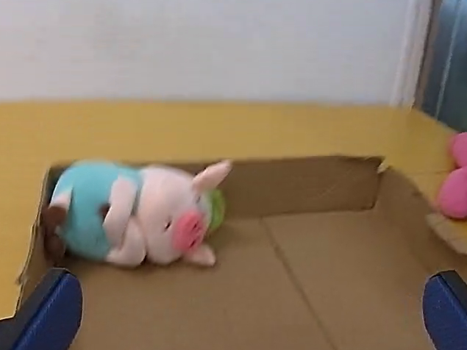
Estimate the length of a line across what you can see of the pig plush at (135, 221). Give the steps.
True span ≈ 9.8 cm
Edges: (135, 265), (136, 169)
Span in pixels = √((136 - 135)² + (265 - 169)²) = 96 px
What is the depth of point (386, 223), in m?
0.60
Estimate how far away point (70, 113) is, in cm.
87.8
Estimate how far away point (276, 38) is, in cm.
106.5
